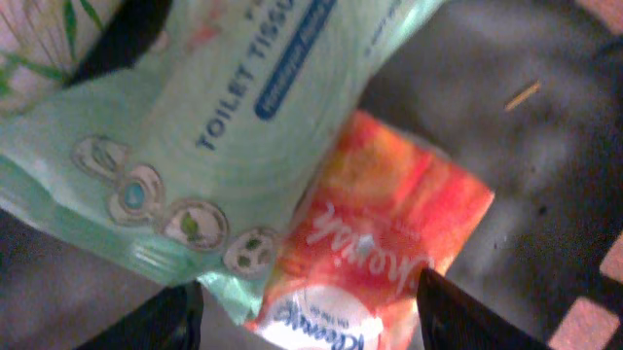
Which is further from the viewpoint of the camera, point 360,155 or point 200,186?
point 360,155

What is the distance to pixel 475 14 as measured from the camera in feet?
0.344

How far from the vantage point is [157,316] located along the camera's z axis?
6.9 cm

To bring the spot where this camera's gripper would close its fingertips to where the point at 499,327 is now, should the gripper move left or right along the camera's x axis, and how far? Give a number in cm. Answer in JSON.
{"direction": "right", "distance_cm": 4.0}

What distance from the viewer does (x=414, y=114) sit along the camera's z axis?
112mm

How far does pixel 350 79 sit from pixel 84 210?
67 mm

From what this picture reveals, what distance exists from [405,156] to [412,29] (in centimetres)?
3.6

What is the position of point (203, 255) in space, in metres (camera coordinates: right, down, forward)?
(-0.024, 0.018, 0.071)

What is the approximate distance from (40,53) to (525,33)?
0.138m

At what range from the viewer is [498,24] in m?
0.105

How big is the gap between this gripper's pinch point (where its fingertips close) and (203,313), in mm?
47

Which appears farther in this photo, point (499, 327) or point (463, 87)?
point (463, 87)

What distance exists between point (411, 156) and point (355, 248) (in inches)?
1.21

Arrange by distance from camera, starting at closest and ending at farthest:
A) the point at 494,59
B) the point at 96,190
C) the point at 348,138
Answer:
1. the point at 96,190
2. the point at 348,138
3. the point at 494,59

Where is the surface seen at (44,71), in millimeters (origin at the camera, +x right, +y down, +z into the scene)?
(-62, -24, 72)

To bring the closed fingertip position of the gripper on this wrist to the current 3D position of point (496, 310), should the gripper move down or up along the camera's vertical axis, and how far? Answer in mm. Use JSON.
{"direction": "down", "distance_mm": 18}

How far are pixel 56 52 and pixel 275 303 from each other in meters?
0.083

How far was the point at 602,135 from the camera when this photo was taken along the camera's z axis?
109 mm

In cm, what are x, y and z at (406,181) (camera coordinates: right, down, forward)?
(2.7, 0.2, 9.0)

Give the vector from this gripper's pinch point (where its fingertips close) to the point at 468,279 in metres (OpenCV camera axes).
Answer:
(0.061, 0.007, 0.026)

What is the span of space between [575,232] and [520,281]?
26 mm

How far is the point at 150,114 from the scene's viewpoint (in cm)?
7.2

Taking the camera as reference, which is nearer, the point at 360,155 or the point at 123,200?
the point at 123,200

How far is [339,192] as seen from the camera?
87mm

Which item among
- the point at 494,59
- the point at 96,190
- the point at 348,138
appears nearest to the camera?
the point at 96,190

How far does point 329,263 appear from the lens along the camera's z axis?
90mm

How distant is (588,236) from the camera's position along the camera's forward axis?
10.9 cm
